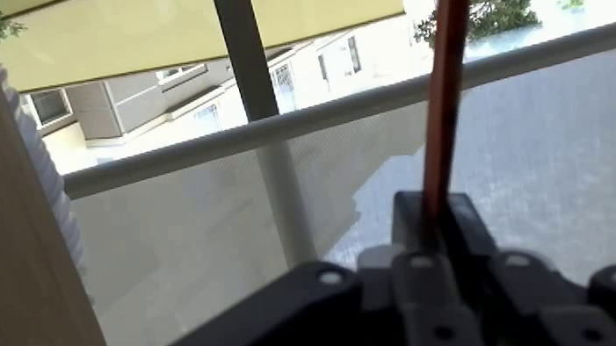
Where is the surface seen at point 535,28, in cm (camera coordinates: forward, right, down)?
(108.9, 38.7, -24.6)

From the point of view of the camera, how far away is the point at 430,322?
0.100 meters

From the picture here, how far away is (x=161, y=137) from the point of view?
1.009 meters

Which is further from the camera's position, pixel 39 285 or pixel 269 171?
pixel 269 171

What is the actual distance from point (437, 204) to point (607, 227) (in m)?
1.087

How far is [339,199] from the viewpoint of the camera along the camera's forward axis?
39.77 inches

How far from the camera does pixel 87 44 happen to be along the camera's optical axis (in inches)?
38.25

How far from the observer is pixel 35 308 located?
20.2 centimetres

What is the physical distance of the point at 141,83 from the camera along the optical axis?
3.283ft

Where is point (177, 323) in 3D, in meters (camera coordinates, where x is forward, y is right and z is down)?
(1.025, -0.207, 0.239)

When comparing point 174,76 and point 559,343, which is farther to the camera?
point 174,76

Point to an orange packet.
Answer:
(449, 22)

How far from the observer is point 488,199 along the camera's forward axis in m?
1.059

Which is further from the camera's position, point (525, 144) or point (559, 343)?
point (525, 144)

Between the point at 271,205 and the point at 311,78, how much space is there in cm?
20.8

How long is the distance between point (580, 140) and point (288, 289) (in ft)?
3.427

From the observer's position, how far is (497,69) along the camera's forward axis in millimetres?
986

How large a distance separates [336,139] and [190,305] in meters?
0.349
